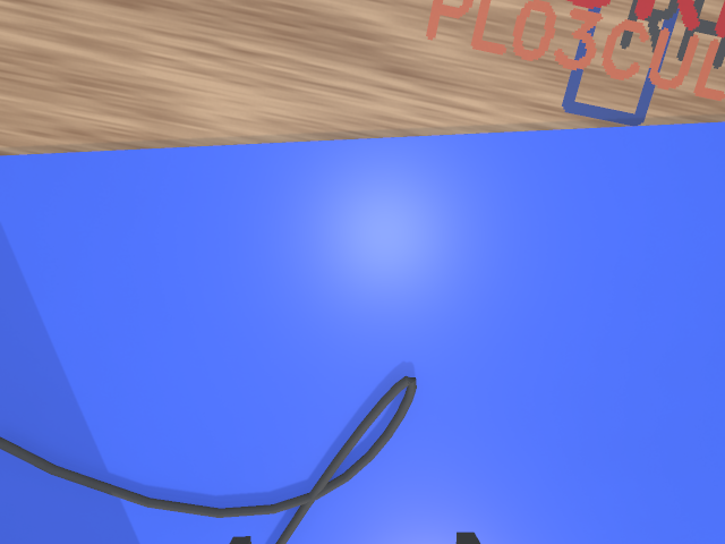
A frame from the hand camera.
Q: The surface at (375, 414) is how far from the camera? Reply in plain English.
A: It's roughly 17.4cm from the lens.
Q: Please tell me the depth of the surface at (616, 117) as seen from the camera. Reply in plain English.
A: The depth is 15.5cm.
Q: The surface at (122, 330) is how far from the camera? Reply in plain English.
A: I'd say 16.8cm.
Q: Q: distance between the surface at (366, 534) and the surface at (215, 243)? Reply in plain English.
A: Best guess: 11.2cm.
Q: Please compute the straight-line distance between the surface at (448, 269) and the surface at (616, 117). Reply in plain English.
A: About 6.3cm apart.
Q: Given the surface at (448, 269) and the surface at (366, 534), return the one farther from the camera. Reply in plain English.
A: Farther: the surface at (366, 534)
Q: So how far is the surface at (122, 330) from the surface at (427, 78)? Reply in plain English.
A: About 11.6cm apart.
